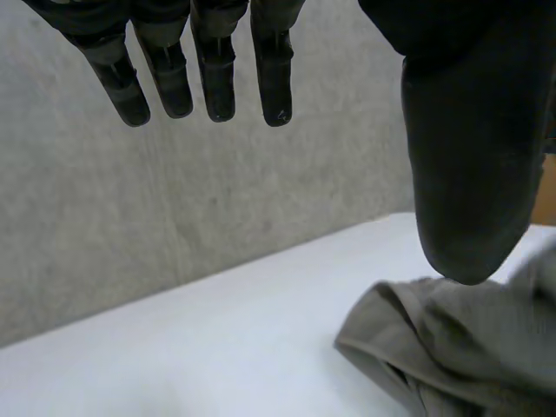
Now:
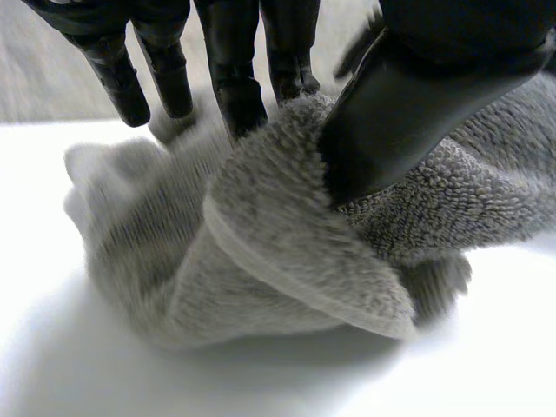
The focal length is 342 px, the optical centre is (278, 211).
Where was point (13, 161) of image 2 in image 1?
[209, 334]
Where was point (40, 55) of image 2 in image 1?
[197, 225]
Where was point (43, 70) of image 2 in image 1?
[200, 236]
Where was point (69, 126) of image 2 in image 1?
[222, 278]
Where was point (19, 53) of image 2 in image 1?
[184, 228]
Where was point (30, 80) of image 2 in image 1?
[191, 247]
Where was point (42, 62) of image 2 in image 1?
[198, 230]
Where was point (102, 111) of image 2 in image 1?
[242, 257]
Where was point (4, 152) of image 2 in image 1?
[196, 323]
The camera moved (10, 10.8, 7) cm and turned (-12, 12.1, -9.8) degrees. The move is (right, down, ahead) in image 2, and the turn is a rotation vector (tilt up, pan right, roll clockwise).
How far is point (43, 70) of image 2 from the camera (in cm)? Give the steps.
Match in image 1: (200, 236)
Lens distortion: small
Corrected for the turn = (200, 236) rotated by (12, -12.1, 9.8) degrees = (121, 142)
Parallax in x = 121 - 43 = 78 px
Pixels from centre = 121 - 278 = -157 px
Depth = (focal length * move right - pixels from centre * move ahead) / parallax = (342 * 10 - (-157) * 7) / 78 = (3420 - (-1099)) / 78 = 4519 / 78 = 57.9 cm
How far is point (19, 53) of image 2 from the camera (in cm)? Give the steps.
Match in image 1: (184, 228)
Lens distortion: small
Corrected for the turn = (184, 228) rotated by (12, -12.1, 9.8) degrees = (103, 129)
Parallax in x = 103 - 19 = 84 px
Pixels from centre = 103 - 278 = -175 px
Depth = (focal length * move right - pixels from centre * move ahead) / parallax = (342 * 10 - (-175) * 7) / 84 = (3420 - (-1225)) / 84 = 4645 / 84 = 55.3 cm
